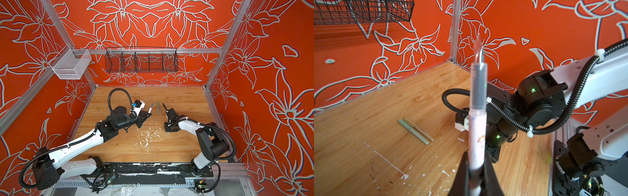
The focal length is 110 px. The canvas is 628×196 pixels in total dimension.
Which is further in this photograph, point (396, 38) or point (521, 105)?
point (396, 38)

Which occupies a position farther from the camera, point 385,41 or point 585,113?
point 585,113

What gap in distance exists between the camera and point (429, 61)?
2.278 feet

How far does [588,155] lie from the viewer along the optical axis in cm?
28.4

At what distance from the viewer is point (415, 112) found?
43.5cm

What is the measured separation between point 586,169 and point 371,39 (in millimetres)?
800

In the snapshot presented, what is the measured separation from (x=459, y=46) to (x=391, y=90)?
0.496 meters

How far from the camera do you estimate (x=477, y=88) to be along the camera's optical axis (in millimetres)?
68

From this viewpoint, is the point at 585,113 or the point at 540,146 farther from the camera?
the point at 585,113

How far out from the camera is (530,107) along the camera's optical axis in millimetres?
191

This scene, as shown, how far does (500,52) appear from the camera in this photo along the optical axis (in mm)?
644

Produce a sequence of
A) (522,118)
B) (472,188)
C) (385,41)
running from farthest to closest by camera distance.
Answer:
(385,41), (522,118), (472,188)

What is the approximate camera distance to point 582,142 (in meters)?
0.303

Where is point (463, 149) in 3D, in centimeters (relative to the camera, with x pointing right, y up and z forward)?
(-3.3, -17.2, 36.6)

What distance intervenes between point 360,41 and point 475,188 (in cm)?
57.1

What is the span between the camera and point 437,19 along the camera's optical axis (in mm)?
609

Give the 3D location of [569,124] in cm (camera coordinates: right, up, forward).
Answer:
(47.9, -14.2, 55.0)

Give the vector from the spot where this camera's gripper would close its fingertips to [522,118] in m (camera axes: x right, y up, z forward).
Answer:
(0.090, 0.010, 0.107)

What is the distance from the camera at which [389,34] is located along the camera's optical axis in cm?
45.7

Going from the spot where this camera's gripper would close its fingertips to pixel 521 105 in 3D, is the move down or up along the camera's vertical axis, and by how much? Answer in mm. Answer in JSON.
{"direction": "up", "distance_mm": 30}

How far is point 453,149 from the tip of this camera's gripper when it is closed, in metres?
0.298

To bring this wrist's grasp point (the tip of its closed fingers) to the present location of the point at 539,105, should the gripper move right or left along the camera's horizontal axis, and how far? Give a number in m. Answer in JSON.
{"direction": "right", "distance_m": 0.110}

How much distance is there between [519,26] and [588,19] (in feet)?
0.802

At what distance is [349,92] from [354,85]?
0.097 feet

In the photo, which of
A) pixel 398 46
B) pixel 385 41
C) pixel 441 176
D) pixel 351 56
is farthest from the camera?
pixel 398 46

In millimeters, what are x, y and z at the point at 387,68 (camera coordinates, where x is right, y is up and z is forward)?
(-399, 111, 504)

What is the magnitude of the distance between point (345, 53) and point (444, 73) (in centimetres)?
38.7
